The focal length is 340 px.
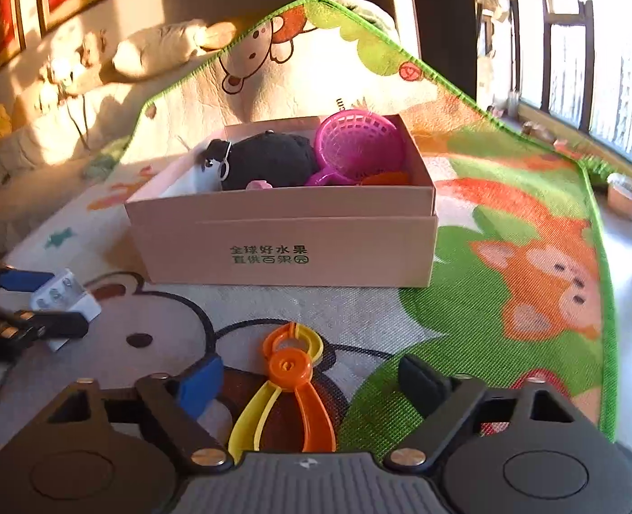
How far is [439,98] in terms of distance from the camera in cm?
52.7

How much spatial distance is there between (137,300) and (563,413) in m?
0.25

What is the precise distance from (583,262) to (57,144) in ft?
6.46

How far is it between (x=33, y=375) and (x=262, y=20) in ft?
2.33

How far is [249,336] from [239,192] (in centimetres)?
8.2

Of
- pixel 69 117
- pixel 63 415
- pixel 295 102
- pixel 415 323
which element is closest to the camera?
pixel 63 415

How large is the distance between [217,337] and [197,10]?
1555 millimetres

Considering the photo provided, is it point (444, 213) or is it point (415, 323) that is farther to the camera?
point (444, 213)

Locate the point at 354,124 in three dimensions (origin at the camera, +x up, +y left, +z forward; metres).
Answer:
(0.122, -0.036, 0.292)

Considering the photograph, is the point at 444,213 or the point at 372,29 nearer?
the point at 444,213

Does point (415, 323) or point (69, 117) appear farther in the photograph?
point (69, 117)

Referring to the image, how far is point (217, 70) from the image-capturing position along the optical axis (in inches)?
26.75

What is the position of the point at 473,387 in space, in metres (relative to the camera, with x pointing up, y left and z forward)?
(-0.035, -0.044, 0.081)

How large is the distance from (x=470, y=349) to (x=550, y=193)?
0.843ft

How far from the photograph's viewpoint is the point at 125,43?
39.46 inches

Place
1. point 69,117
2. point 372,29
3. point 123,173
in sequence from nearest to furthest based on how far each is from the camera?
point 372,29, point 123,173, point 69,117

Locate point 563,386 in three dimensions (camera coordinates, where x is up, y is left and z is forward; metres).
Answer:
(-0.065, -0.131, 0.132)

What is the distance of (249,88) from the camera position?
647 millimetres

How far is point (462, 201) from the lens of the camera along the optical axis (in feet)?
0.98

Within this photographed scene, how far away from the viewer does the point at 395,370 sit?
0.16 meters

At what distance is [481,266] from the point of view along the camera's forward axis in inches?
8.57

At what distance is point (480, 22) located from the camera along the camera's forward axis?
0.94 m

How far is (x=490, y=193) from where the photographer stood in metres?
0.31
